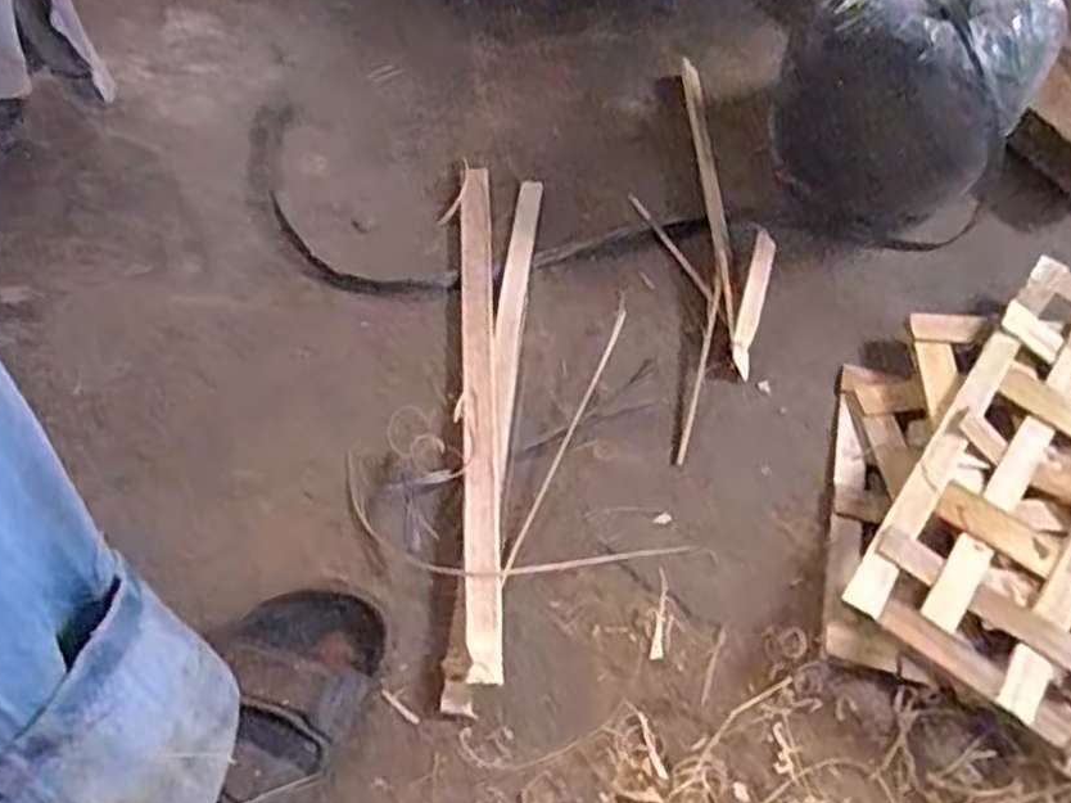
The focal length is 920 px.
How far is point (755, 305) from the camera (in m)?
0.711
